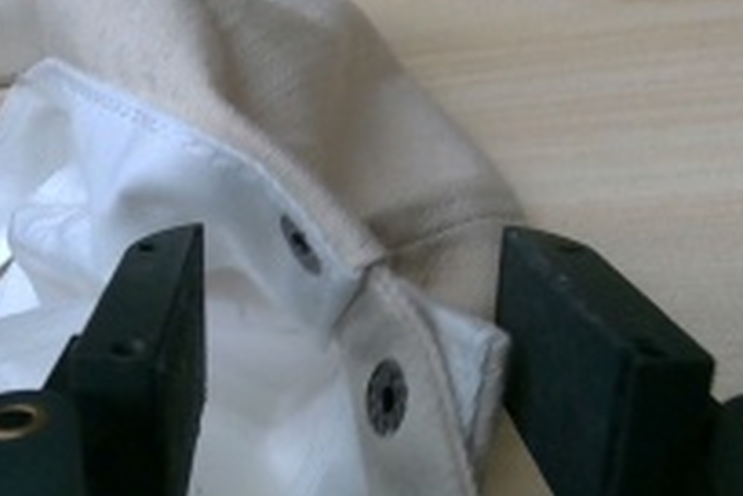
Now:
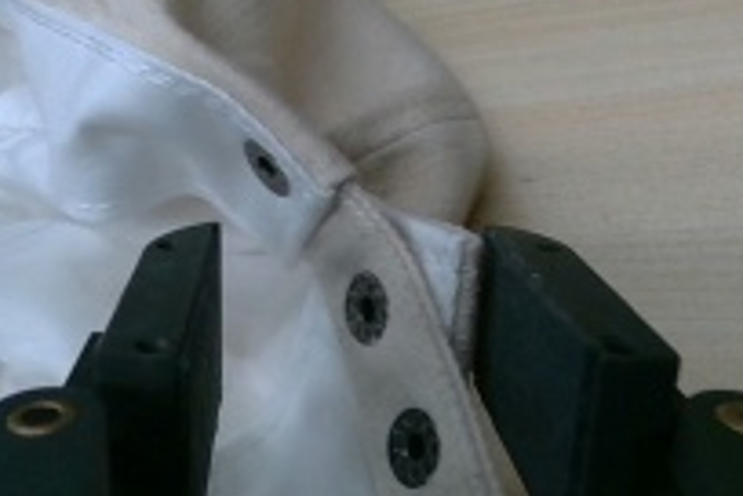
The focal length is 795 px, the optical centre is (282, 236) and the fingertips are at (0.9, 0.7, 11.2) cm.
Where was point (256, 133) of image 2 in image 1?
[290, 209]
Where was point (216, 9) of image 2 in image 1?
[260, 89]
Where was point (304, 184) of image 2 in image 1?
[333, 263]
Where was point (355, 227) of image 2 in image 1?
[380, 312]
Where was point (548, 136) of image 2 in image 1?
[593, 236]
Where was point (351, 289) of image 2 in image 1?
[374, 377]
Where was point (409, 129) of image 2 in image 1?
[455, 221]
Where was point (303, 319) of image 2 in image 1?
[327, 402]
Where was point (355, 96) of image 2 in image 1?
[400, 184]
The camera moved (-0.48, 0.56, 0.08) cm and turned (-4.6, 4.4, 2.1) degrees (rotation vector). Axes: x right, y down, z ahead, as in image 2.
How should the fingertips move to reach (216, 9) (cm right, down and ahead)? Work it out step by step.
Match in image 1: (260, 89)
Lens distortion: small
Corrected for the turn = (260, 89) rotated by (4.6, -4.4, -2.1) degrees = (191, 23)
Shift in x = 191 - 216 = -25 px
Pixels from centre = 191 - 282 = -91 px
Depth = (focal length × move right - pixels from centre × move ahead) / shift = (795 × (-0.48) - (-91) × 0.08) / (-25) = (-381.6 - (-7.28)) / (-25) = -374.32 / (-25) = 15.0 cm
Right of the camera = (x - centre x) × depth / focal length = (216 - 282) × 15.0 / 795 = -1.2 cm
Down from the camera = (y - centre y) × depth / focal length = (9 - 236) × 15.0 / 795 = -4.3 cm
From the fingertips = (right, down, depth) - fingertips = (-1.2, -4.3, 15.0) - (0.9, 0.7, 11.2) = (-2.1, -5.0, 3.8) cm
Would closing now pinch that exact spot? no
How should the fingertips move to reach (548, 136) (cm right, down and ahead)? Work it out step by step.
Match in image 1: (593, 236)
Lens distortion: small
Corrected for the turn = (593, 236) rotated by (4.6, -4.4, -2.1) degrees = (524, 163)
Shift in y = 163 - 136 = 27 px
Pixels from centre = 163 - 236 = -73 px
Depth = (focal length × move down - pixels from centre × move ahead) / shift = (795 × 0.56 - (-73) × 0.08) / 27 = (445.2 - (-5.84)) / 27 = 451.04 / 27 = 16.7 cm
Right of the camera = (x - centre x) × depth / focal length = (548 - 282) × 16.7 / 795 = 5.6 cm
Down from the camera = (y - centre y) × depth / focal length = (136 - 236) × 16.7 / 795 = -2.1 cm
From the fingertips = (right, down, depth) - fingertips = (5.6, -2.1, 16.7) - (0.9, 0.7, 11.2) = (4.7, -2.8, 5.5) cm
Would closing now pinch that exact spot? no
